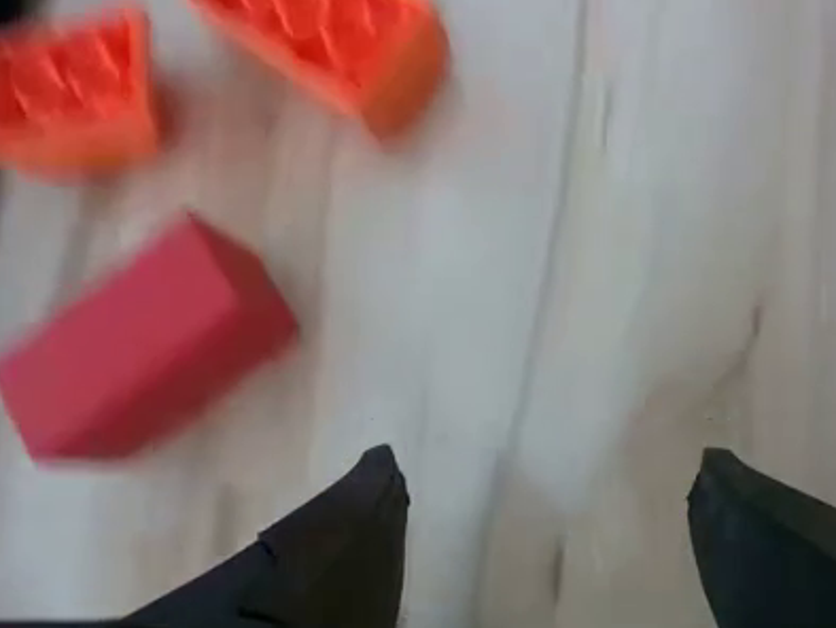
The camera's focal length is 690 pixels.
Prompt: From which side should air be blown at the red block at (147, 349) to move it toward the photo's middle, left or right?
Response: Left.

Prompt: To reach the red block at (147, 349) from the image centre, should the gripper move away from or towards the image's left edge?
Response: Towards.

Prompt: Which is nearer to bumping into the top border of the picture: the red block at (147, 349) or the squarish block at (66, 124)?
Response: The squarish block.

